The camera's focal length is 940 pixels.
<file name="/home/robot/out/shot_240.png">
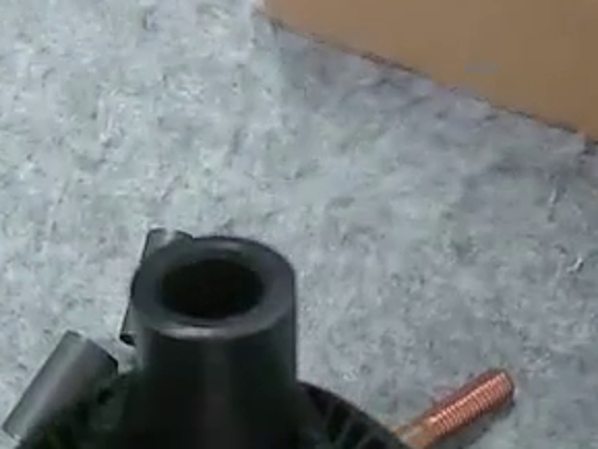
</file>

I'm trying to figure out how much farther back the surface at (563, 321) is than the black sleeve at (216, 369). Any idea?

roughly 5.9 in

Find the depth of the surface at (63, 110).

roughly 12.1 in

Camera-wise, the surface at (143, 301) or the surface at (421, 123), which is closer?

the surface at (143, 301)

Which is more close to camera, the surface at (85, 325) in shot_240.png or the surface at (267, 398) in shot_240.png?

the surface at (267, 398) in shot_240.png

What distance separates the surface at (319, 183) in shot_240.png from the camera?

roughly 11.3 in

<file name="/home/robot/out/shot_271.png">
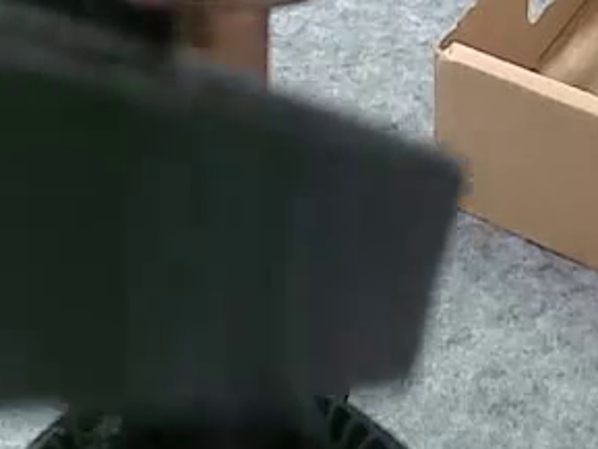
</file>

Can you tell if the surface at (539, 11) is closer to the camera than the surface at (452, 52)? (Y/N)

N

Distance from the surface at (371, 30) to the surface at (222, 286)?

roughly 12.3 in

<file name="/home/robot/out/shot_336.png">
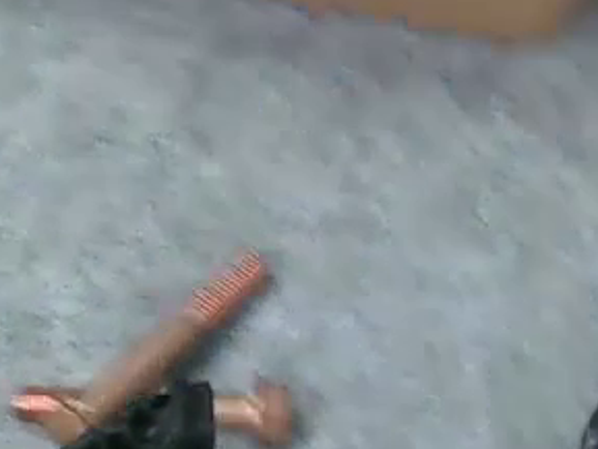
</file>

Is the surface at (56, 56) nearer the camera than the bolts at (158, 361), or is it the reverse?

the bolts at (158, 361)

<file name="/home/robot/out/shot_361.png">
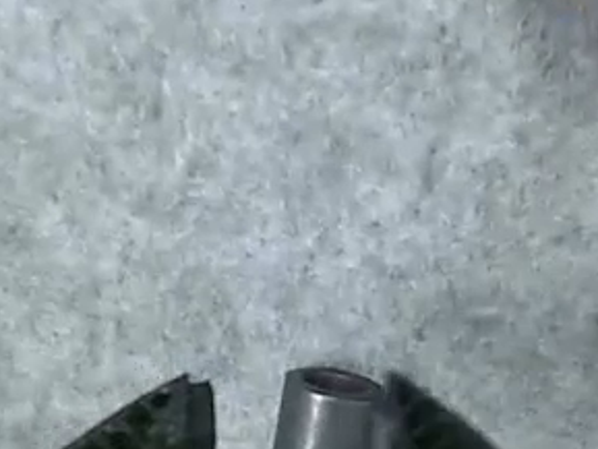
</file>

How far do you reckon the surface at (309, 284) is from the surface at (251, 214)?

roughly 0.6 in

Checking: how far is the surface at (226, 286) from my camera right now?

roughly 6.5 in

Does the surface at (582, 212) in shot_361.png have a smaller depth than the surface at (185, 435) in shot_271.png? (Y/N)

N

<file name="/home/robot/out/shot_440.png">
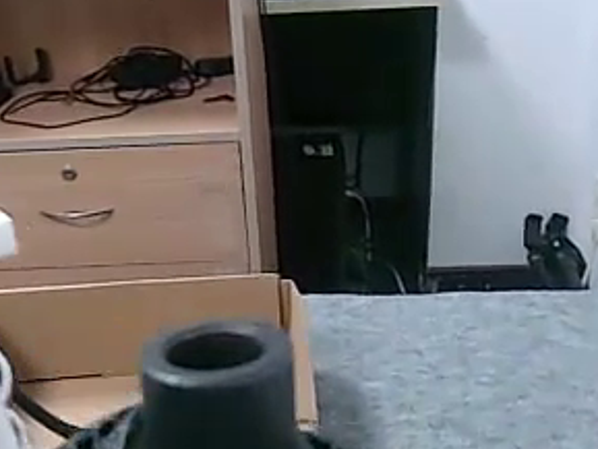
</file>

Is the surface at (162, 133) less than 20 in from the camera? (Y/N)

N

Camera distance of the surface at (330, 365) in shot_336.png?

roughly 9.6 in

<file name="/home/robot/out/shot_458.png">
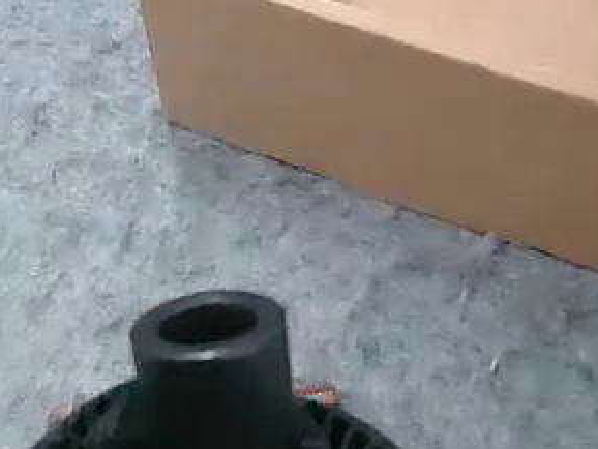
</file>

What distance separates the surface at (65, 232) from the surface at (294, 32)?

roughly 3.6 in

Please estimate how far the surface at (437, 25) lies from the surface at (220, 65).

roughly 3.6 in

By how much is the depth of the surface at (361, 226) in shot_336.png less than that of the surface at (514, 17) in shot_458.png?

2.5 in

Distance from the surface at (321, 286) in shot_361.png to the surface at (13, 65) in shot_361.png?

roughly 2.6 in

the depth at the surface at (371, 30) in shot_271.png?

roughly 15.2 in

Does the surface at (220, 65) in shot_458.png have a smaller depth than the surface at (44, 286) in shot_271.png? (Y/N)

N

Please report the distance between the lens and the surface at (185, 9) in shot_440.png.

roughly 54.9 in

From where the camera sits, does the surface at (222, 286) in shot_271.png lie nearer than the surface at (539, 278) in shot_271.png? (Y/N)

Y

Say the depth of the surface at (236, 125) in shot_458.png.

roughly 11.0 in

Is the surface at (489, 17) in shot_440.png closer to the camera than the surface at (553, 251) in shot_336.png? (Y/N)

N

